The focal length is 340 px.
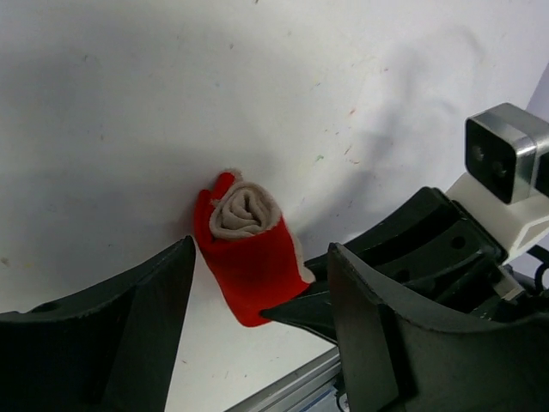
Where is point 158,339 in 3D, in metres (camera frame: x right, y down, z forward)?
(-0.036, 0.042, 0.104)

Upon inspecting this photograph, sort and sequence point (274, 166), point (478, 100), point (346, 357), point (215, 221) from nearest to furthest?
1. point (346, 357)
2. point (215, 221)
3. point (274, 166)
4. point (478, 100)

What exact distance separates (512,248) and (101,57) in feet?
0.679

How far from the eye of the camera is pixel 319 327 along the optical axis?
0.198 metres

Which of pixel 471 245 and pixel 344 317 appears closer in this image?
pixel 344 317

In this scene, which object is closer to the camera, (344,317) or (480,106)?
(344,317)

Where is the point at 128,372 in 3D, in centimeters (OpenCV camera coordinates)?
(-3.7, 4.2, 8.3)

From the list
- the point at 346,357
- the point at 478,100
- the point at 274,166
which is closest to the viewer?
the point at 346,357

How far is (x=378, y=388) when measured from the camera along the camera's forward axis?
0.078 metres

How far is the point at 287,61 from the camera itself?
0.170 metres

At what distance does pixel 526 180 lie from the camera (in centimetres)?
16.9

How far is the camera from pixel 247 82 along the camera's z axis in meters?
0.159

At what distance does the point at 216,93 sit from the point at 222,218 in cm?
5.8

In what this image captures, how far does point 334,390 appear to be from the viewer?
0.431 meters

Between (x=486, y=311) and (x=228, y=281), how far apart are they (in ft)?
0.452

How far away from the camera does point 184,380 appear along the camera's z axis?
8.50 inches

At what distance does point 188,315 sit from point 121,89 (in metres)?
0.129

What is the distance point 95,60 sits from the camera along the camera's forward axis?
0.113 metres

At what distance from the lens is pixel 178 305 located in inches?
4.94

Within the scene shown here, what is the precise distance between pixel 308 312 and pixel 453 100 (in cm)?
26.9

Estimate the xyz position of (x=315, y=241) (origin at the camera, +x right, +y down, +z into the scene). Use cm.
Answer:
(3.2, 2.8, 26.0)

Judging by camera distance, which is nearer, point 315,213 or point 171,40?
point 171,40

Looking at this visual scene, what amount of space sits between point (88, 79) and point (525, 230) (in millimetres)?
210
